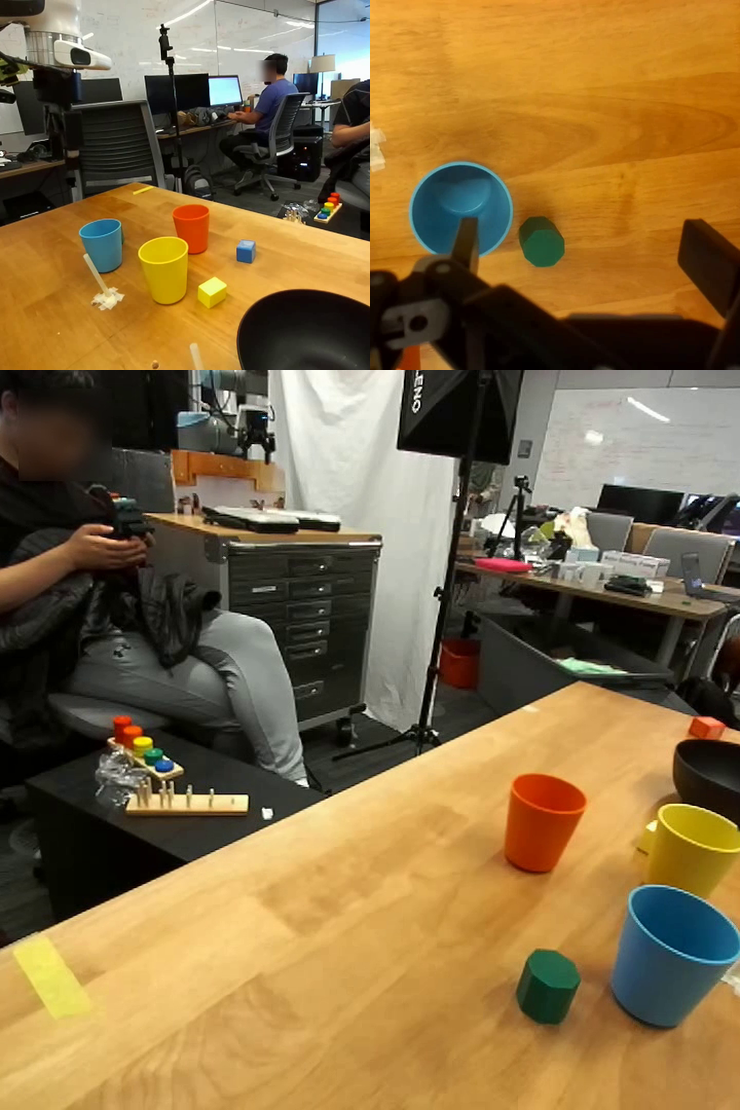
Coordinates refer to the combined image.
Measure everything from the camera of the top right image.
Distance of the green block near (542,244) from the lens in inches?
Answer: 13.5
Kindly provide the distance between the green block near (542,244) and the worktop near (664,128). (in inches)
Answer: 6.5
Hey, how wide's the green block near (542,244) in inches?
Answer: 1.6
